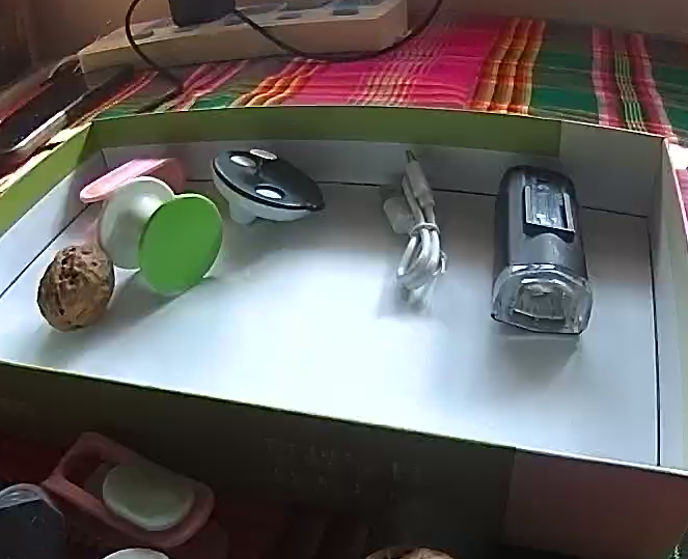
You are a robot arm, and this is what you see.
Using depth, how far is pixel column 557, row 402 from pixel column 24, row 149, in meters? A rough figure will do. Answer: 0.33
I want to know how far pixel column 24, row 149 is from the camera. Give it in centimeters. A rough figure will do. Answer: 35
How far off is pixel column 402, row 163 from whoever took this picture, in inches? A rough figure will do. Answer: 10
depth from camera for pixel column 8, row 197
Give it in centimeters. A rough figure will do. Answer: 23
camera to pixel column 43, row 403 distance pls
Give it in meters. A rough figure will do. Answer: 0.15
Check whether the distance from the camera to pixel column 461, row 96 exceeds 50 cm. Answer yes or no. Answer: no
